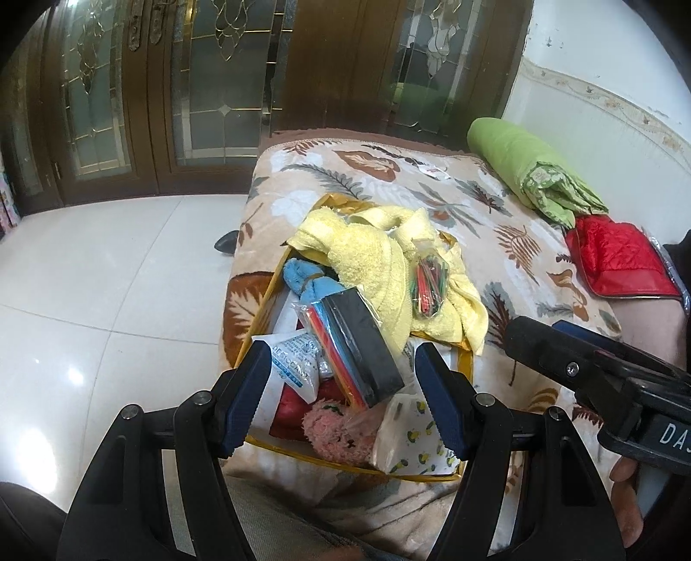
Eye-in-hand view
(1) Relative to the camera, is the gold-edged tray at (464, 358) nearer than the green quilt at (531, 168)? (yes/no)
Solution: Yes
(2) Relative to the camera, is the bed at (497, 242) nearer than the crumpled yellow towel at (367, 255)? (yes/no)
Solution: No
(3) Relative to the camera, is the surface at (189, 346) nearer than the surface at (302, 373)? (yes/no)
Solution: No
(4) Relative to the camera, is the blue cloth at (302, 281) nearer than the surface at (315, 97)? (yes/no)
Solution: Yes
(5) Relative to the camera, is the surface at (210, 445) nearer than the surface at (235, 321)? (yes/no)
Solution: Yes
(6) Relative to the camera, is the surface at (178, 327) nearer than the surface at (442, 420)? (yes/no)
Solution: No
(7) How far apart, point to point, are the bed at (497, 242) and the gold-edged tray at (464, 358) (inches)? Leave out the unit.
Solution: 12.2
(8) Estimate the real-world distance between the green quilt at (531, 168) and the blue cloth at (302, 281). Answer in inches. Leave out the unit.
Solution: 23.6
